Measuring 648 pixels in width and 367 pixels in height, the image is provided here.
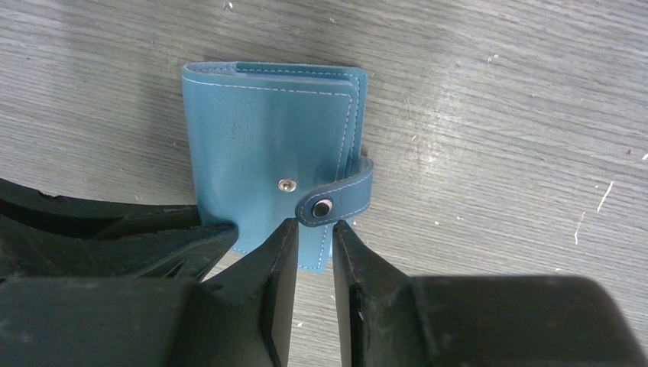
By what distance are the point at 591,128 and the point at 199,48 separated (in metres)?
0.188

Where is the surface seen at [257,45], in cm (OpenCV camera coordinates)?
(-2.8, -6.4, 14.8)

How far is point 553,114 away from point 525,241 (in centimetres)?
7.1

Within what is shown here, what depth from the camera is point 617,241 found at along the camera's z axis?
7.08 inches

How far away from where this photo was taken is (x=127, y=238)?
11.8 cm

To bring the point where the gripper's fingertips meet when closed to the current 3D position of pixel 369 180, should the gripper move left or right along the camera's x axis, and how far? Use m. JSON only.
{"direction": "right", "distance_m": 0.025}

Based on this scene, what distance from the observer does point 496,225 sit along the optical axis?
18.0cm

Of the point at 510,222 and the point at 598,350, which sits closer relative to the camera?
the point at 598,350

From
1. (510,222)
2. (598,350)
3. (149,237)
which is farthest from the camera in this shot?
(510,222)

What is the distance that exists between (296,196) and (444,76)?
88 mm

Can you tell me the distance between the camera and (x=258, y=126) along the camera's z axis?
0.142 metres

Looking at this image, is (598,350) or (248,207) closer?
(598,350)

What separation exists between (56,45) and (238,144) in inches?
3.91

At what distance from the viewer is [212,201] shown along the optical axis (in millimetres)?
162

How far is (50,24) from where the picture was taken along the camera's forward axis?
0.149m

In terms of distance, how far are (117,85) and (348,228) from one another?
0.131 meters

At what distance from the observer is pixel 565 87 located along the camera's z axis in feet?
0.487

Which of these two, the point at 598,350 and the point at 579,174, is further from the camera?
the point at 579,174

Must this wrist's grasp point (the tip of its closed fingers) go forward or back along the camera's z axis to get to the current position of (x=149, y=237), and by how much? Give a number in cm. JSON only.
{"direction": "back", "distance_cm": 2.2}

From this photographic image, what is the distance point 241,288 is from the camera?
0.073 meters

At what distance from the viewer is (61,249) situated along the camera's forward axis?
0.291 ft

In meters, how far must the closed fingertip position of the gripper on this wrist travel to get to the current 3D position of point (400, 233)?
0.061

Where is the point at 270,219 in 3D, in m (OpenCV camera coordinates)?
(-0.025, 0.016, 0.169)

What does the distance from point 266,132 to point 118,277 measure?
0.078 m

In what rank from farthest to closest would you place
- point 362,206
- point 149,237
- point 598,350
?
point 362,206 > point 149,237 > point 598,350

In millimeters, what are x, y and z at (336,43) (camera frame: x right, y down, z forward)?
(7, -64, 146)

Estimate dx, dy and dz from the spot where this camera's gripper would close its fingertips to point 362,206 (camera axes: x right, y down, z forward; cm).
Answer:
(2.2, -0.9, 0.1)
